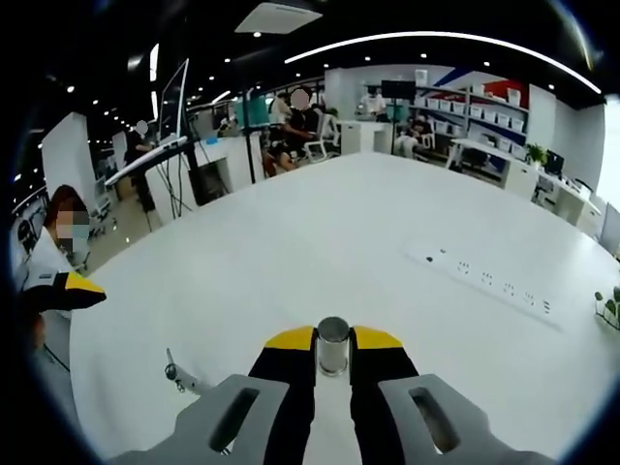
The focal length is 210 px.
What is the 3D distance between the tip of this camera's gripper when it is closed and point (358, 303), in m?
0.09

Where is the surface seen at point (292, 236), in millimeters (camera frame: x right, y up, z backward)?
(-50, -1, -321)

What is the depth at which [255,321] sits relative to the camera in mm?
193

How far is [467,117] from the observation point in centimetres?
326.2

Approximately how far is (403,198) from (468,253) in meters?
0.21

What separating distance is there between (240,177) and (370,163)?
1627mm

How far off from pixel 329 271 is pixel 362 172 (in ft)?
1.38

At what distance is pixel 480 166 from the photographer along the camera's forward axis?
276.3cm

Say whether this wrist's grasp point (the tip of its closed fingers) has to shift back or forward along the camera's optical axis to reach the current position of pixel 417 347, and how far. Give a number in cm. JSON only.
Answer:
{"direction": "forward", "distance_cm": 3.5}

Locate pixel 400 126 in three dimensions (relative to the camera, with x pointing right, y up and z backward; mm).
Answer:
(1656, 2365, -3749)

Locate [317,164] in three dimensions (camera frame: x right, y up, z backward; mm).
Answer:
(-22, 247, -675)

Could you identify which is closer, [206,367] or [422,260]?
[206,367]

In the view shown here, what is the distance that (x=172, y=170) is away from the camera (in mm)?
1380

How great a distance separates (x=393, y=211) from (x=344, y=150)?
3270 millimetres

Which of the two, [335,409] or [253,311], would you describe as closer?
[335,409]

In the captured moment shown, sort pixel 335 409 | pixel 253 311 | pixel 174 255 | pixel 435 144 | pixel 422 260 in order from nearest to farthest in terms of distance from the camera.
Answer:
pixel 335 409, pixel 253 311, pixel 422 260, pixel 174 255, pixel 435 144

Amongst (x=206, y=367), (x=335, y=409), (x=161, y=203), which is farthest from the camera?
(x=161, y=203)

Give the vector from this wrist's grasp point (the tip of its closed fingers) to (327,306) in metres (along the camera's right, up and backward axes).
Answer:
(0.000, -0.013, -0.084)

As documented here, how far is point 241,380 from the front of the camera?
51 millimetres

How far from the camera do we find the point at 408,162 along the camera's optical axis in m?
0.72

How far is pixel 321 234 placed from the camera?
0.32m

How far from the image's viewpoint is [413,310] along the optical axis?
0.644 feet

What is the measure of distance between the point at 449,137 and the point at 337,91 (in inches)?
130.04

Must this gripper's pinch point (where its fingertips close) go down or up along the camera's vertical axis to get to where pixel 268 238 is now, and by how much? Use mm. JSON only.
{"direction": "up", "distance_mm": 57}

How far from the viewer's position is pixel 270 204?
41.9 cm

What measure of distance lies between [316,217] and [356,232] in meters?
0.08
